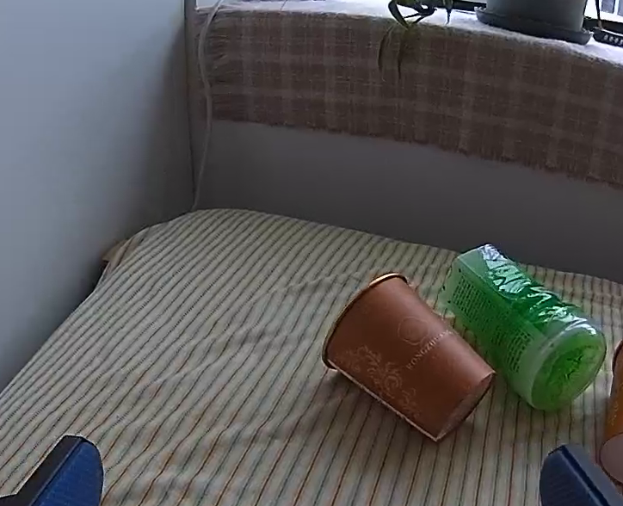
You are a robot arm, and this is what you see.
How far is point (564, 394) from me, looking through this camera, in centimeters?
Approx. 29.4 centimeters
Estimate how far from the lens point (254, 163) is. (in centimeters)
Approx. 61.1 centimeters
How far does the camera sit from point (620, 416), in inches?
Approx. 9.6 inches
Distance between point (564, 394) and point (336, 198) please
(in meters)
Approx. 0.362 meters
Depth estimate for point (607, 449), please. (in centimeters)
Approx. 24.6 centimeters
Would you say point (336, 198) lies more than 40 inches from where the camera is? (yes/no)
No
